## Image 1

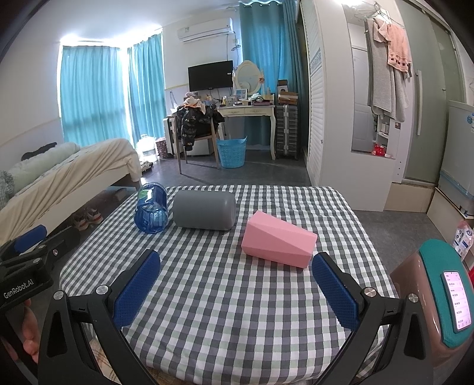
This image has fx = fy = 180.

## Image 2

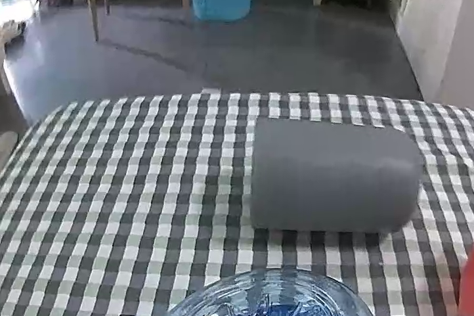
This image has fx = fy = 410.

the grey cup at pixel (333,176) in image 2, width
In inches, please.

2.6 inches

